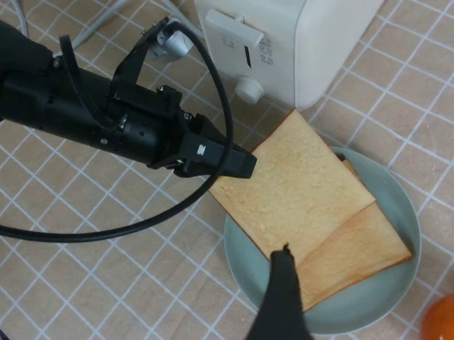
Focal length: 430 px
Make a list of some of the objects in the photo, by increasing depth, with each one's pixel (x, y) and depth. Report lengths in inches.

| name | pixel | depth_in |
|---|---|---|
| white toaster | [289, 52] | 14.7 |
| green plate | [360, 305] | 15.9 |

